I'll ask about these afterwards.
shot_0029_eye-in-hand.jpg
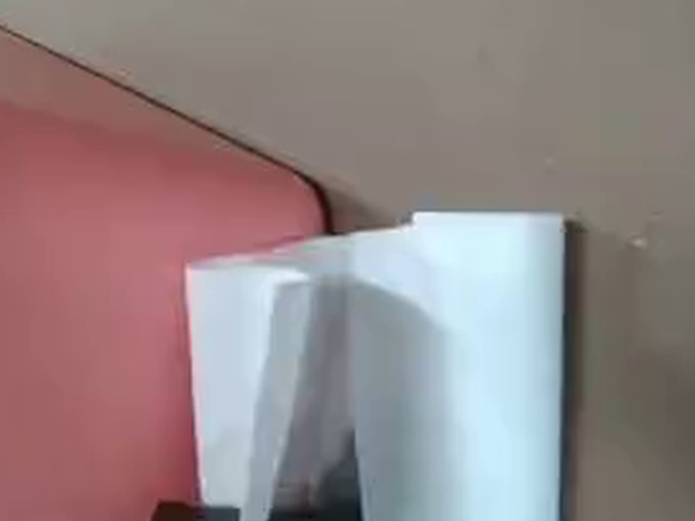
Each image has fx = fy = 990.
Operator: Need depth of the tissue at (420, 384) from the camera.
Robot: approximately 0.160 m
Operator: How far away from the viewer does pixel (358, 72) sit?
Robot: approximately 0.186 m
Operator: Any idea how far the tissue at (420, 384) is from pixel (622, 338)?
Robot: approximately 0.034 m
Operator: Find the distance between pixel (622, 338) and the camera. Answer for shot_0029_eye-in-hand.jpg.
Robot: approximately 0.141 m
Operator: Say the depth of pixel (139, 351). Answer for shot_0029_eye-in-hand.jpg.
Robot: approximately 0.164 m
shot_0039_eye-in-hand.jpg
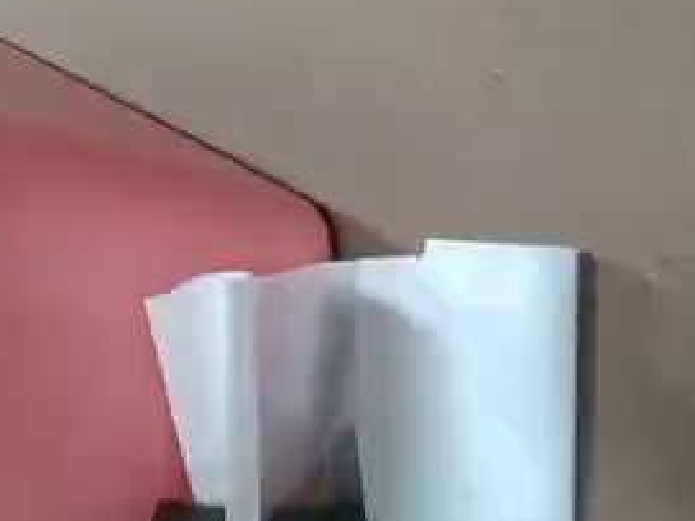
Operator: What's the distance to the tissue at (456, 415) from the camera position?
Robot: approximately 0.157 m
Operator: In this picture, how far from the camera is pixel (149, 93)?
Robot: approximately 0.244 m
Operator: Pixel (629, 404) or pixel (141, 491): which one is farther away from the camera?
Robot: pixel (141, 491)
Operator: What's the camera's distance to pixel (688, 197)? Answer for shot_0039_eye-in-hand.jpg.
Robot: approximately 0.138 m
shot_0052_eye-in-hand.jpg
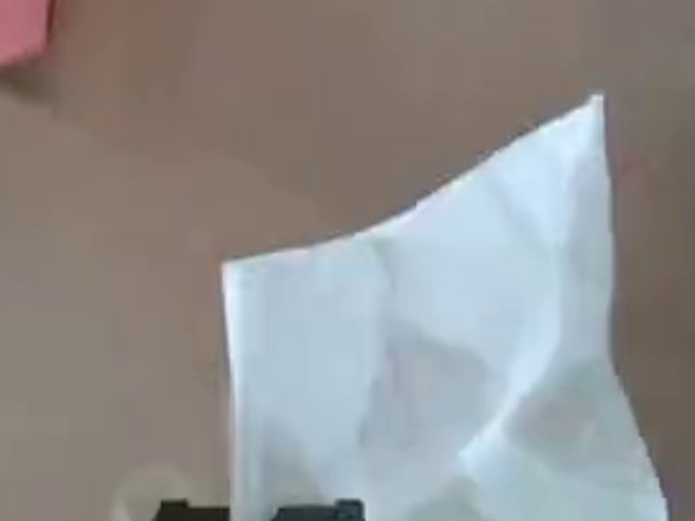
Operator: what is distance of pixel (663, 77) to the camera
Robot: approximately 0.377 m
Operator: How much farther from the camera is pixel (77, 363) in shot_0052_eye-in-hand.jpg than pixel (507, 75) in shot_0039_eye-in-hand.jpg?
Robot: 0.467 m
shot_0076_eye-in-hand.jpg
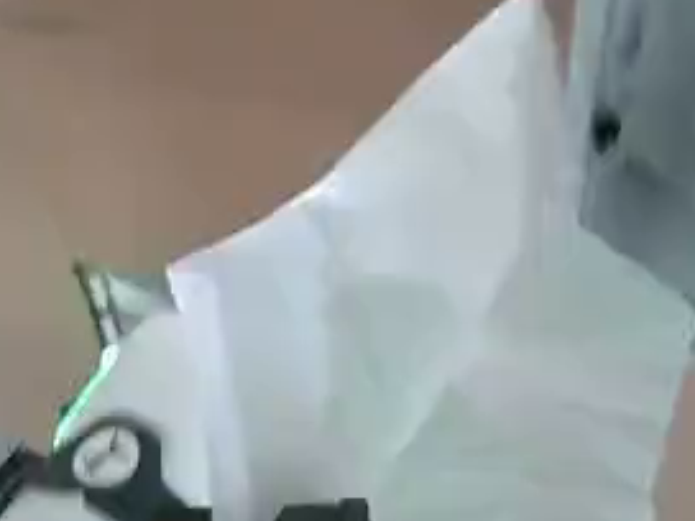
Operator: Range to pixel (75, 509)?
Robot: approximately 0.519 m
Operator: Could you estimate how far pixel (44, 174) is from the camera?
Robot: approximately 0.612 m
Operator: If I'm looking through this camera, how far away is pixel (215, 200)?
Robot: approximately 0.552 m
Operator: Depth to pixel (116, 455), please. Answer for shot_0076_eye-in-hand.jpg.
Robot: approximately 0.538 m
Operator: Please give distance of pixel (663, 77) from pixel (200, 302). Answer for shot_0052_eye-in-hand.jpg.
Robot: approximately 0.282 m
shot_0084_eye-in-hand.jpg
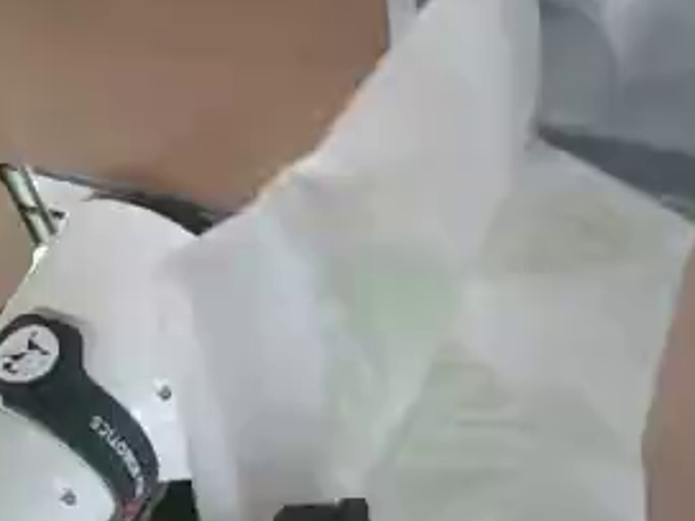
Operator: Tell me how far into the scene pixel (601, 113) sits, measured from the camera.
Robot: approximately 0.294 m
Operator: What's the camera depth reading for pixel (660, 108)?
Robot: approximately 0.289 m
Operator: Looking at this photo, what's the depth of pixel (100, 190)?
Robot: approximately 0.598 m
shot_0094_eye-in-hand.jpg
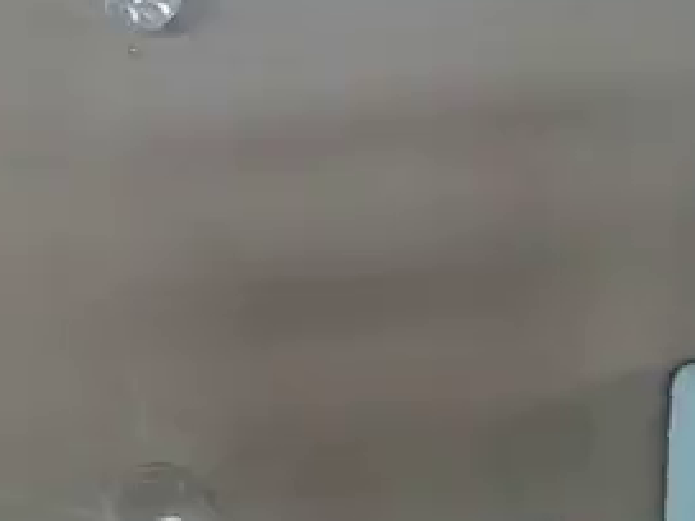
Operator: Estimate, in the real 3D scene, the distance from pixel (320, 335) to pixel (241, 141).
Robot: approximately 0.130 m
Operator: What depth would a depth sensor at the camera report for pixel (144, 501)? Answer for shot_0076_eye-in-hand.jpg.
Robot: approximately 0.523 m
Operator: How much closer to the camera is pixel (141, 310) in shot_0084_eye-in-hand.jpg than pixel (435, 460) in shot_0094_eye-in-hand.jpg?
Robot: 0.101 m
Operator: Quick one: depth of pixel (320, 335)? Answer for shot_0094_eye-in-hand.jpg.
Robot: approximately 0.615 m
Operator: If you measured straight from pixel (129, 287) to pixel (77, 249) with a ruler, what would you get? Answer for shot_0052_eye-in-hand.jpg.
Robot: approximately 0.045 m
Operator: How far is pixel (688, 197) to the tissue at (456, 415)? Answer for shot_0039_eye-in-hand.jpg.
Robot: approximately 0.049 m
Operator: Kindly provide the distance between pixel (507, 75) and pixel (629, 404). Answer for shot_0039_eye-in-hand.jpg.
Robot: approximately 0.057 m
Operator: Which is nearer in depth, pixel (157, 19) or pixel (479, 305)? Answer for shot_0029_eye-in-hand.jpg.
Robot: pixel (479, 305)
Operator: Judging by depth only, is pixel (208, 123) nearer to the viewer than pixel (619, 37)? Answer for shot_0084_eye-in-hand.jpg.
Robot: nope
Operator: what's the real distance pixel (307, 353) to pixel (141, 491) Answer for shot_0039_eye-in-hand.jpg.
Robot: approximately 0.040 m
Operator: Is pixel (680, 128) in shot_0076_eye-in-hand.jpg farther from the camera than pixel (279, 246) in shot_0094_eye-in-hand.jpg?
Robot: nope
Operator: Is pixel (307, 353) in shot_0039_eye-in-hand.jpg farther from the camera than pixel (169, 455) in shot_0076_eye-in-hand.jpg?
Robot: nope
